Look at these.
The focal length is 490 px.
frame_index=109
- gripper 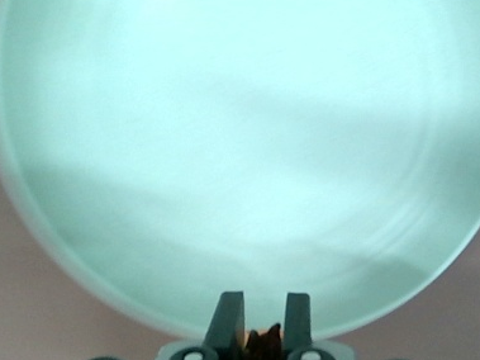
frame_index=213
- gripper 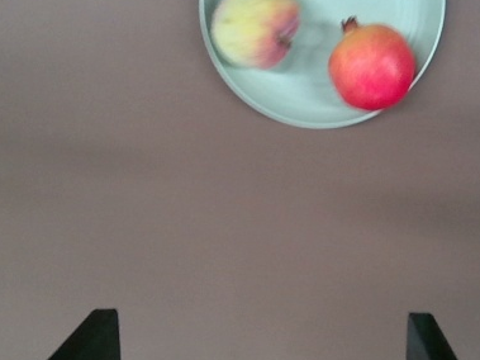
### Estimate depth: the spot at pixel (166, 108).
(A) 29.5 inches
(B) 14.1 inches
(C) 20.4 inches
C

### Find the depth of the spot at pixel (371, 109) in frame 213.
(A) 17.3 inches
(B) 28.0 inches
A

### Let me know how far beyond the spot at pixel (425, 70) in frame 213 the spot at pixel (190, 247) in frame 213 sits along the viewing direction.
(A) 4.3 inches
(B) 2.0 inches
A

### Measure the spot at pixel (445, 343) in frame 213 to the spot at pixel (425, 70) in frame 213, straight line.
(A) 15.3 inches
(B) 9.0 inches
A

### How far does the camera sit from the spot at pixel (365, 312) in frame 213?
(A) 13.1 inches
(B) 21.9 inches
B

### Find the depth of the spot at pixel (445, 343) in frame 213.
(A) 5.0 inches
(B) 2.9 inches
A

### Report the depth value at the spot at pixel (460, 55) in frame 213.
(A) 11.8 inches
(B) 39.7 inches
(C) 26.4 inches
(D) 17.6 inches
D

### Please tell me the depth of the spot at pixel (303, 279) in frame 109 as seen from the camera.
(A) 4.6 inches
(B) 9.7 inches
B

